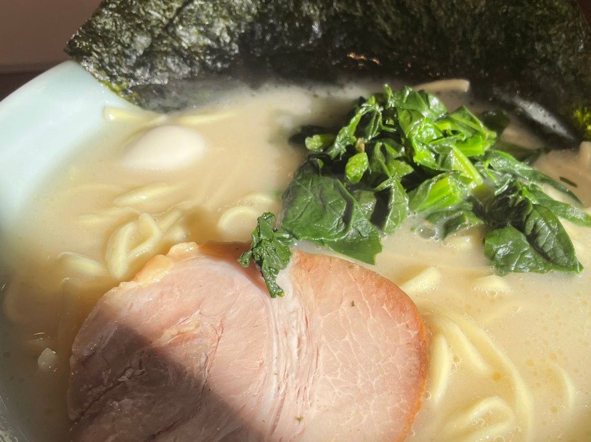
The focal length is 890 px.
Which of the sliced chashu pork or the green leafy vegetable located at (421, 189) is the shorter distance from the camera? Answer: the sliced chashu pork
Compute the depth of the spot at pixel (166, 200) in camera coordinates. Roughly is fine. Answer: about 27 cm
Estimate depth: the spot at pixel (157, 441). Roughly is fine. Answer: about 22 cm
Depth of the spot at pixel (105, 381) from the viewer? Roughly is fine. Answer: about 22 cm
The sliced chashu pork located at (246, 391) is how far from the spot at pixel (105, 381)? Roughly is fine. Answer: about 4 cm
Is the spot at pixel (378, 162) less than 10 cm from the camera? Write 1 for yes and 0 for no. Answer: 0
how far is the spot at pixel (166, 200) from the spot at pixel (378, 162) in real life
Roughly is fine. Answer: about 7 cm
